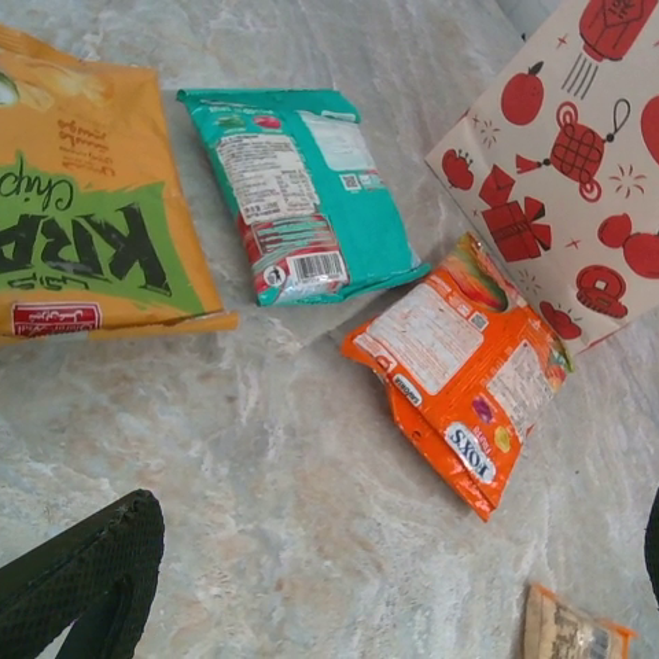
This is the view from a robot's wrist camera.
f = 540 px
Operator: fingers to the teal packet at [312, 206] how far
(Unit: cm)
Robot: 25.7 centimetres.
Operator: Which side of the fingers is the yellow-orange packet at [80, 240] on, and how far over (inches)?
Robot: 5.9 inches left.
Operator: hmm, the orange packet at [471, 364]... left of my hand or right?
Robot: Right.
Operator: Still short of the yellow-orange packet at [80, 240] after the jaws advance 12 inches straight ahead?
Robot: No.
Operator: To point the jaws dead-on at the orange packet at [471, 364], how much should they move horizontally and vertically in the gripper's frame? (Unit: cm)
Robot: 4.4 centimetres right, 10.2 centimetres down.
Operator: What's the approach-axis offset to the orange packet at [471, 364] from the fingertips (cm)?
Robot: 22.5 centimetres.
